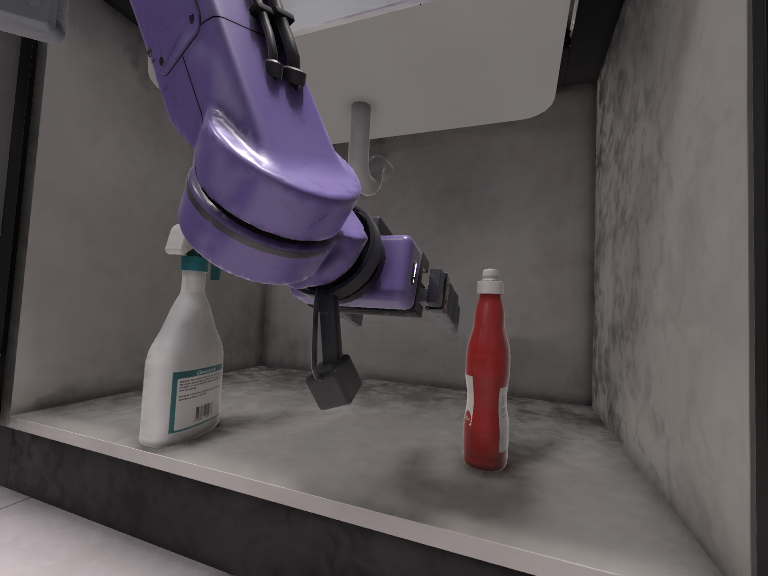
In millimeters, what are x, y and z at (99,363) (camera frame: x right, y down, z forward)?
(-473, 126, 603)

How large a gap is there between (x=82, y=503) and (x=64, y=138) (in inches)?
20.32

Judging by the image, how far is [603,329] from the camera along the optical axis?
0.626m

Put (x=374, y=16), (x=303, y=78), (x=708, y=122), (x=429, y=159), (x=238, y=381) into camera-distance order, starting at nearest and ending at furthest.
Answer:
(x=303, y=78) < (x=708, y=122) < (x=374, y=16) < (x=238, y=381) < (x=429, y=159)

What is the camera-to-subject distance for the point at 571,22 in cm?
63.6

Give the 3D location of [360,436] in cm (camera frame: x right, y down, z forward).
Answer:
(-3.1, 19.8, 48.3)

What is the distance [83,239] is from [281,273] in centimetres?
58.6

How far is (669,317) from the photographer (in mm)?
352

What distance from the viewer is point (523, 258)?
0.767 meters

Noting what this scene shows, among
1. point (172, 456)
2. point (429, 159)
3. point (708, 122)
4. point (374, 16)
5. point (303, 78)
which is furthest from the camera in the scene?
point (429, 159)

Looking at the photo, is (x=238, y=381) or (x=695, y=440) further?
(x=238, y=381)

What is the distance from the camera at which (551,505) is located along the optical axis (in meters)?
0.331

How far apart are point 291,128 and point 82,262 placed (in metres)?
0.596

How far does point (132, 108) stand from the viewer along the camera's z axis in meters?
0.643

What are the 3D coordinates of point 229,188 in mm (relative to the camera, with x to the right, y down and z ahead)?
(-65, -42, 152)

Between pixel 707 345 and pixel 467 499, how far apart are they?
0.772 feet

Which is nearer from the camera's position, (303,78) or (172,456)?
(303,78)

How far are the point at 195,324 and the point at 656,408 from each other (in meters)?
0.530

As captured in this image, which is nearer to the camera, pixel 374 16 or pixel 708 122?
pixel 708 122

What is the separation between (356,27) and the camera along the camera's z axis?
0.453m

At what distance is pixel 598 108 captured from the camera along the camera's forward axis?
0.720m

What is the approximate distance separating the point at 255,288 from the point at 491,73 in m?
0.724

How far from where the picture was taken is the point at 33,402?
52.2 cm
